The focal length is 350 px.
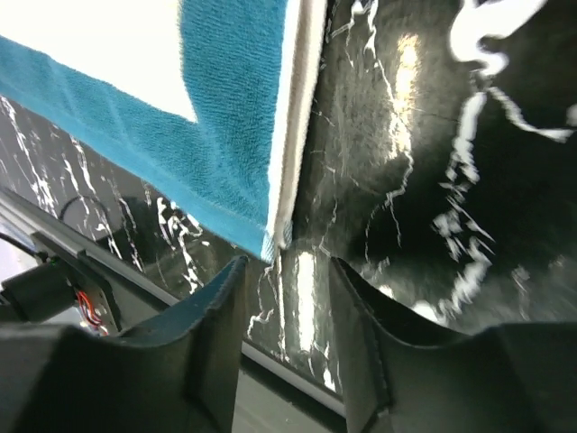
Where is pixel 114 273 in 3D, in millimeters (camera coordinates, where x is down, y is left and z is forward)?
(54, 178, 353)

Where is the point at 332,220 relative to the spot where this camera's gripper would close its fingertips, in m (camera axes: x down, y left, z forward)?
(-0.019, -0.019, 0.001)

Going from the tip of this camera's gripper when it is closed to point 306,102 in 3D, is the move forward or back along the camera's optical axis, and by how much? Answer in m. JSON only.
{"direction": "back", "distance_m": 0.018}

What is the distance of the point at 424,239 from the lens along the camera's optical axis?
0.417 feet

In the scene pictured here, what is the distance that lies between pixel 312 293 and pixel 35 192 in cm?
39.9

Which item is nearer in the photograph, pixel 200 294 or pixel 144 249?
pixel 200 294

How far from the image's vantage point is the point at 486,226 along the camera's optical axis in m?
0.112

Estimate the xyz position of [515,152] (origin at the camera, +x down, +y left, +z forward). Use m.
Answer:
(-0.019, -0.063, 0.099)

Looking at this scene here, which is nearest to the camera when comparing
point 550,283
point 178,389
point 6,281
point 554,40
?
point 178,389

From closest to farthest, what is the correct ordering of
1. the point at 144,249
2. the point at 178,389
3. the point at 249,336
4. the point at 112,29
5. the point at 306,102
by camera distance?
the point at 178,389 < the point at 306,102 < the point at 112,29 < the point at 249,336 < the point at 144,249

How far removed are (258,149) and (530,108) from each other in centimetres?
9.6

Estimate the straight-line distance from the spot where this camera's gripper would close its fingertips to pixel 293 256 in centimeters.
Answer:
2.6

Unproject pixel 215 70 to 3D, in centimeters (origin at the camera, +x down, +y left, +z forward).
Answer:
(-6.2, 3.2, 14.5)

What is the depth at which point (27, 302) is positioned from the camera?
0.375 meters

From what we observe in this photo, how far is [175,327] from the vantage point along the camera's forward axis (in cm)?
7.7

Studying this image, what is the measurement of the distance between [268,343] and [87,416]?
0.193 meters

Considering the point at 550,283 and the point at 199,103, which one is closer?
the point at 550,283

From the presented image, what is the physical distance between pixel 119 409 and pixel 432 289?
0.116 metres

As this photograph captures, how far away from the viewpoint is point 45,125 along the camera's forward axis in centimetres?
30.9

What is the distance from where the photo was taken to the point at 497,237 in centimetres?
11.1

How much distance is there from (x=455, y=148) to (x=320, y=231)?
0.067 metres

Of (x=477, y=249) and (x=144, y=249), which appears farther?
(x=144, y=249)

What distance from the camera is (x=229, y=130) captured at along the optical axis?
6.05 inches

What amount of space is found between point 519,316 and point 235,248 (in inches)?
5.48

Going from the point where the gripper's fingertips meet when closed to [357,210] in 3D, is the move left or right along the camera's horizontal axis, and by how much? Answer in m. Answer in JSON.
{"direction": "right", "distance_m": 0.028}

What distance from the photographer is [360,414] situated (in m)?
0.081

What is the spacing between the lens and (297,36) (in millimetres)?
118
